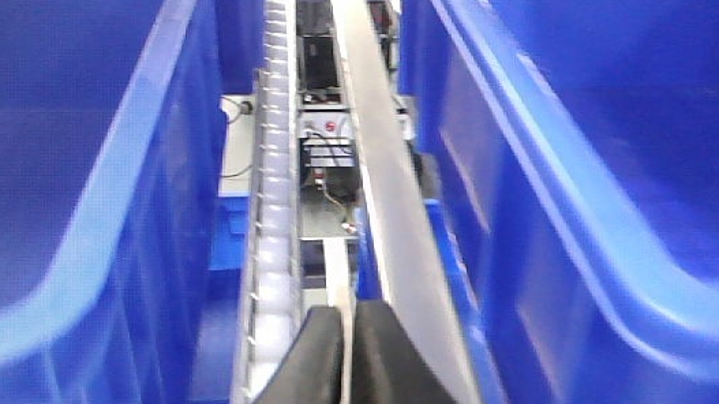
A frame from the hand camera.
The axial distance from the jaws to the roller rail @ 274,197 is 36cm.
